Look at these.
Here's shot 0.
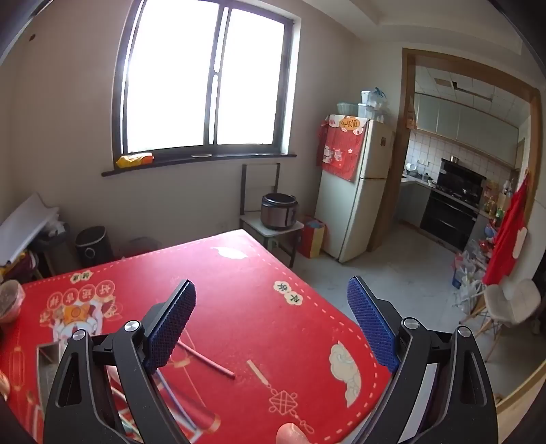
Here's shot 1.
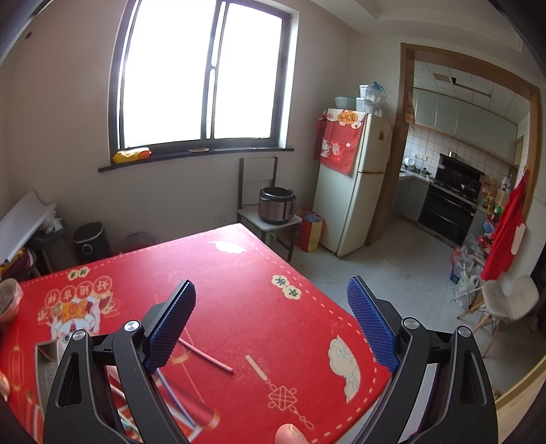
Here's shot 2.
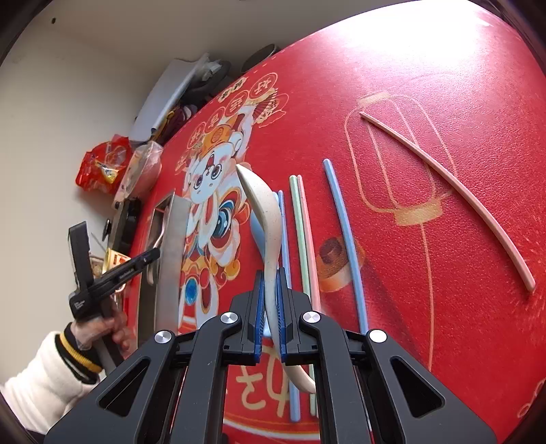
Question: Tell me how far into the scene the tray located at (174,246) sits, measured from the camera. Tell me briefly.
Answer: Looks like 30 centimetres.

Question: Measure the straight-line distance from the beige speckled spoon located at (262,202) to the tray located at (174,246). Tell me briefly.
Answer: Just about 24 centimetres.

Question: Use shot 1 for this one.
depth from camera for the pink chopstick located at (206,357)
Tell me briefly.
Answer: Looks like 37 centimetres.

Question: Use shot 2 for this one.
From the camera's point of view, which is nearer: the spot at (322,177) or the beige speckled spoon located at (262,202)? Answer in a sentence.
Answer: The beige speckled spoon located at (262,202) is closer to the camera.

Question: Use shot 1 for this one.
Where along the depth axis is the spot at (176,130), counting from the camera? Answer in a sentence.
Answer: That's 129 centimetres.

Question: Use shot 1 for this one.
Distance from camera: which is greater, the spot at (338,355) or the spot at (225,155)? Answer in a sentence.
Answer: The more distant is the spot at (225,155).

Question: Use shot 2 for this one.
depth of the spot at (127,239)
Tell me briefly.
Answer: Estimated at 56 centimetres.

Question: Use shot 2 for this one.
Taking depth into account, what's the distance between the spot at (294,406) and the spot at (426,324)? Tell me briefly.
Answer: approx 12 centimetres

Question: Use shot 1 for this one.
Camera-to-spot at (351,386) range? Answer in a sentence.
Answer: The depth is 32 centimetres.

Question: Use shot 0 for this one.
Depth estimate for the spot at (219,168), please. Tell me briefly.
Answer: Estimated at 147 centimetres.

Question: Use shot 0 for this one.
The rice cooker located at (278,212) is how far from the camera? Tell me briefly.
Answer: Around 148 centimetres.

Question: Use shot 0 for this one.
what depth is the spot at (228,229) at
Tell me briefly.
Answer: Looks like 175 centimetres.

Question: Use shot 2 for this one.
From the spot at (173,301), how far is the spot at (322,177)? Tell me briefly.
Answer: 26 centimetres

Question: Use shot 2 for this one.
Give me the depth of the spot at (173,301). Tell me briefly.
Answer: About 28 centimetres.

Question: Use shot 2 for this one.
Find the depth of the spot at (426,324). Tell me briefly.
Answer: 10 centimetres from the camera.

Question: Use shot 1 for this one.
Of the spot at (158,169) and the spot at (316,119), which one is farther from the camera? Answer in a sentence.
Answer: The spot at (316,119) is further away.

